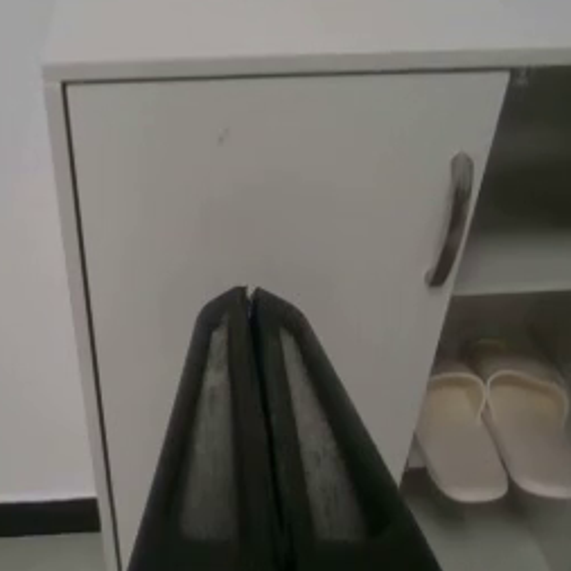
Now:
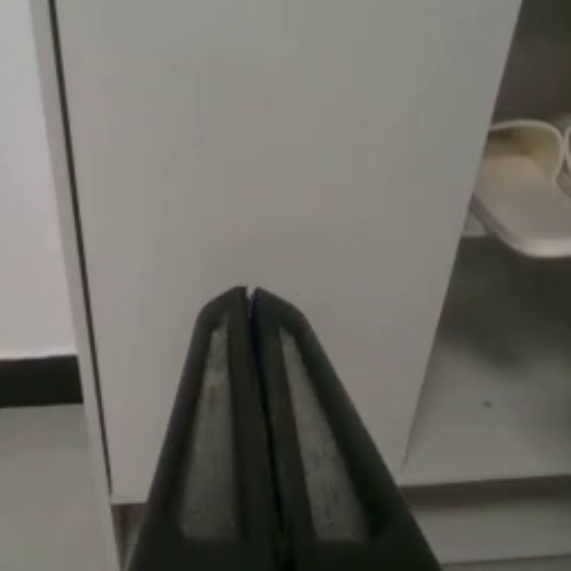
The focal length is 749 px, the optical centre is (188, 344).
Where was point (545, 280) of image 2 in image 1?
hidden
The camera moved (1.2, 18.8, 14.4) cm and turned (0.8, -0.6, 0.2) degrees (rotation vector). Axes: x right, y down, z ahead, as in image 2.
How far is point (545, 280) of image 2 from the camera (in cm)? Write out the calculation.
Match in image 1: hidden, so can't triangulate
Depth by eye ≈ 74.3 cm
